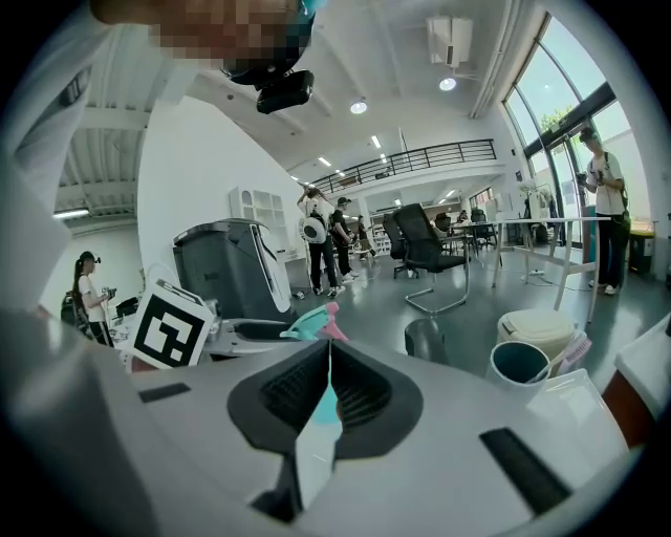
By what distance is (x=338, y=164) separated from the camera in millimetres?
7049

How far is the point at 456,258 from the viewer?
1.214 meters

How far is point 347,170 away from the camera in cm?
557.4

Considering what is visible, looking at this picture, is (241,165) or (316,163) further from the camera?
(316,163)

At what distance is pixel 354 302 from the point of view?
1865mm

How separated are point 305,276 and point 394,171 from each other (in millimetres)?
4746

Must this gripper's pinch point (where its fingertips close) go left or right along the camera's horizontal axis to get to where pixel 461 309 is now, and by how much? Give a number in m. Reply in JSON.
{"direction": "right", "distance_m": 1.118}

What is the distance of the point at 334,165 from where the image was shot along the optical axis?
7.161 meters

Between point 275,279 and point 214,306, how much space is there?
111.8cm

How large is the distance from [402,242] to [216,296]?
2420 millimetres

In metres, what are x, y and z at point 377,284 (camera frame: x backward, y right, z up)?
(-2.371, 0.653, -0.308)

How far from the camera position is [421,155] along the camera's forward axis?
438.9cm

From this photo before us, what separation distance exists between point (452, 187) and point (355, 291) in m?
5.730

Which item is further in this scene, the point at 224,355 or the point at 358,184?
the point at 358,184

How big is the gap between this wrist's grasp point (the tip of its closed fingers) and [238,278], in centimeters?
99.9

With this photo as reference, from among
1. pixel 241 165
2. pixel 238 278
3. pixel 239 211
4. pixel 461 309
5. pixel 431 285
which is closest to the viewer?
pixel 238 278

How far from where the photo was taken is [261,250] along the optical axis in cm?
112.1

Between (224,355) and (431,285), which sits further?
(431,285)

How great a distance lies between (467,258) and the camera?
45.52 inches

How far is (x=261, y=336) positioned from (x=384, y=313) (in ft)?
4.688

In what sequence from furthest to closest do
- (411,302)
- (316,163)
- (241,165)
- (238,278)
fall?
(316,163), (241,165), (411,302), (238,278)

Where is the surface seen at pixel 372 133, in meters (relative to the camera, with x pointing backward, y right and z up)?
(-4.893, 1.410, 4.967)

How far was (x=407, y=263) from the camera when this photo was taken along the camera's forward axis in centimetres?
151.8

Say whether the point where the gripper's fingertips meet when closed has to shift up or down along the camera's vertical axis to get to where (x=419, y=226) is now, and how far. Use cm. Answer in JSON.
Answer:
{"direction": "up", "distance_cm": 37.9}

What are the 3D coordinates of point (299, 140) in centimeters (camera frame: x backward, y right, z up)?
(-561.8, -153.8, 531.6)

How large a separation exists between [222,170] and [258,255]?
2051mm

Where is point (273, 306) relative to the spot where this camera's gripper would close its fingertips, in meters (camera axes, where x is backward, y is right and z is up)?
(-1.027, -0.467, -0.267)
